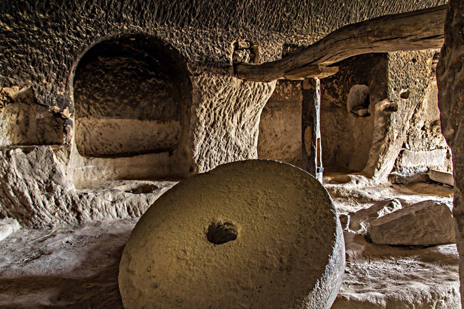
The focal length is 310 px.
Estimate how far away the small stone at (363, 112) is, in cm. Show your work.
Edge pixels: (356, 112), (369, 110)
Physical size ≈ 21.7 cm
Size in the image = √((369 − 356)² + (112 − 110)²) = 13 px
Depth = focal length × physical size ÷ size in the image = 310 × 21.7 ÷ 13 = 517.5 cm
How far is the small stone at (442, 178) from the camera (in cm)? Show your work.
Edge pixels: (428, 172), (453, 180)
Physical size ≈ 39.4 cm
Size in the image = √((453 − 428)² + (180 − 172)²) = 26 px
Depth = focal length × physical size ÷ size in the image = 310 × 39.4 ÷ 26 = 469.8 cm
